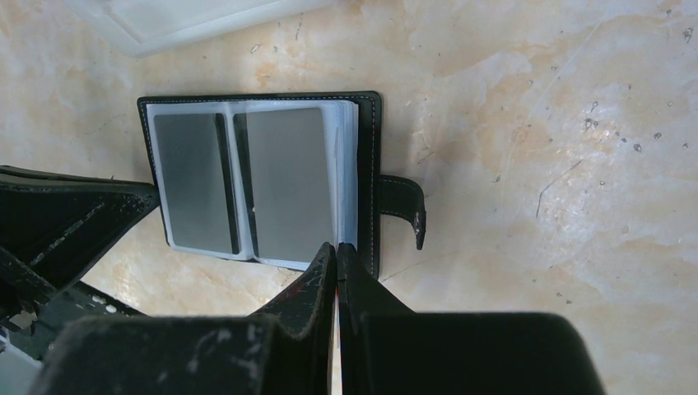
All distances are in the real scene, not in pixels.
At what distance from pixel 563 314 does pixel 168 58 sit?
26.1 centimetres

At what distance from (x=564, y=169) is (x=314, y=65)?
129mm

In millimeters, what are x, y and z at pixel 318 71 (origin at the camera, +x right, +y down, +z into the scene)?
(-16, -66, 184)

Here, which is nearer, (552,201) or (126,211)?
(552,201)

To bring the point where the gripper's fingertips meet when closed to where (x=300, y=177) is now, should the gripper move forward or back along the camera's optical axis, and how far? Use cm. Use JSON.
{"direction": "forward", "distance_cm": 4.0}

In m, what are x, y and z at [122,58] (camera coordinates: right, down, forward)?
(-0.147, -0.092, 0.228)

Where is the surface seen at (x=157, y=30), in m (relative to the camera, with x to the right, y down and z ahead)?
(-0.092, -0.081, 0.169)

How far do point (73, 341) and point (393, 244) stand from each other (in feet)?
0.559

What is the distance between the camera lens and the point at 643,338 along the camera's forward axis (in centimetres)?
16.2

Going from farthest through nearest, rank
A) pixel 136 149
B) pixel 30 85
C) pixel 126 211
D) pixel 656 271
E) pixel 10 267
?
pixel 30 85 > pixel 136 149 > pixel 126 211 > pixel 10 267 > pixel 656 271

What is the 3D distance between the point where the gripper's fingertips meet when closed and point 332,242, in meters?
0.043

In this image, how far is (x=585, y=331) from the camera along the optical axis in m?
0.171

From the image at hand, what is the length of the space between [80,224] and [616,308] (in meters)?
0.284

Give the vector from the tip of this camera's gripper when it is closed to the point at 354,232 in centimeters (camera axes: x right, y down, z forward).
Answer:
(0.7, -0.3, 4.1)

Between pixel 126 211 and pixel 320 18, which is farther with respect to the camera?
pixel 126 211

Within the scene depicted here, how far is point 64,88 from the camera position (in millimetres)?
254

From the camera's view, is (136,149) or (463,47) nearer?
(463,47)

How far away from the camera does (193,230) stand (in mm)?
227

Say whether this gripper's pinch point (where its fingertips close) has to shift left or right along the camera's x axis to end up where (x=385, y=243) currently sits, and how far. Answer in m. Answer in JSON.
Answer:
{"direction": "right", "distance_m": 0.024}

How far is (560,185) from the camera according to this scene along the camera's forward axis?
15.8cm

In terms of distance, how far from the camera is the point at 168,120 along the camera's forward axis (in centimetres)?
21.0

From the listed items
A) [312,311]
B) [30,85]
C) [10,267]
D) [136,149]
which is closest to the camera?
[312,311]

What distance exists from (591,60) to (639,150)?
0.137 feet

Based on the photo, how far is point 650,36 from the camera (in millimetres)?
134

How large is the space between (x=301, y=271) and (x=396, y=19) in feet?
0.493

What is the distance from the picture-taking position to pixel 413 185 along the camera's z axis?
0.180 metres

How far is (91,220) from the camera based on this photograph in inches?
8.15
